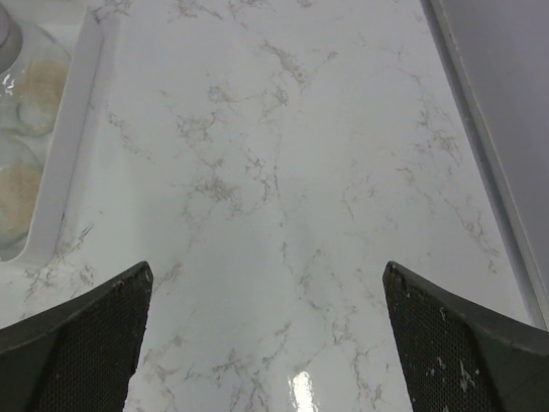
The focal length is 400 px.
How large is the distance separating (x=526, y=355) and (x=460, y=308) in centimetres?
3.1

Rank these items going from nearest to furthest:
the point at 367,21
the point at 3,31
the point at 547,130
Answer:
the point at 3,31, the point at 547,130, the point at 367,21

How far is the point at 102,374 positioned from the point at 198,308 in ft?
0.80

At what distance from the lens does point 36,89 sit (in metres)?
0.35

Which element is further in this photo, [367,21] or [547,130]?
[367,21]

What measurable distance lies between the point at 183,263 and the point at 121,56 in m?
0.24

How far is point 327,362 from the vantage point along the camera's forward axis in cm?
33.0

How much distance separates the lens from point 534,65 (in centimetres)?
36.4

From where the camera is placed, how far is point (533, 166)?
384 millimetres

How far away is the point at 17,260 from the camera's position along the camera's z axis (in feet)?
1.02

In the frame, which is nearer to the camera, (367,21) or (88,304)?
(88,304)

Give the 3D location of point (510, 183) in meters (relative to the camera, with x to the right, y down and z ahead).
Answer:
(0.250, -0.024, 0.417)

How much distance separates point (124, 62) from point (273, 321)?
1.013ft

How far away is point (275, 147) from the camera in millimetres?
390

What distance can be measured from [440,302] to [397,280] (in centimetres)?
3.1

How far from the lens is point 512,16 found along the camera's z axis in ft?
1.25

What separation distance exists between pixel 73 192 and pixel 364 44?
335 mm

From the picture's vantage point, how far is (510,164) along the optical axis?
0.41m

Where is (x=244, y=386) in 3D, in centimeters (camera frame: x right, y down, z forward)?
(-2.5, 15.0, 32.4)

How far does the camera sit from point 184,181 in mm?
378

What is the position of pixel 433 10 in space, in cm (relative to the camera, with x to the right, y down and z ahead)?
(19.5, -23.9, 48.6)

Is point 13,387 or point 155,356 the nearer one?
point 13,387

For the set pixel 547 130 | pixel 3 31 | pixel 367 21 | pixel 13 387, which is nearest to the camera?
pixel 13 387
